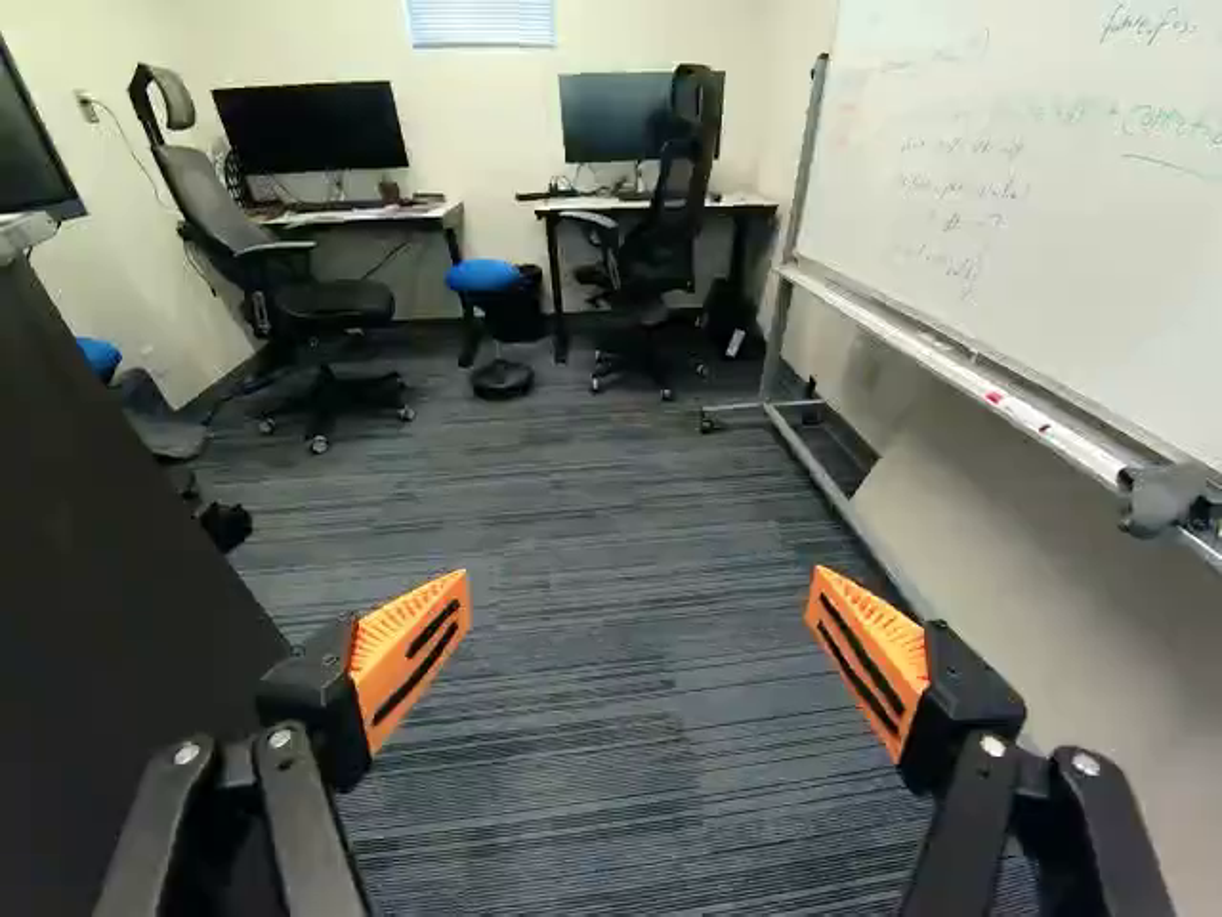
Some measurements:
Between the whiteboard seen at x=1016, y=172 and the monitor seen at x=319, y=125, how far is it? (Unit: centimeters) 280.9
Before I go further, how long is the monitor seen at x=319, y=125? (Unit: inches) 31.9
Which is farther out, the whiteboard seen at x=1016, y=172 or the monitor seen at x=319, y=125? monitor
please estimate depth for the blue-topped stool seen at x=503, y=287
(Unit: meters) 1.964
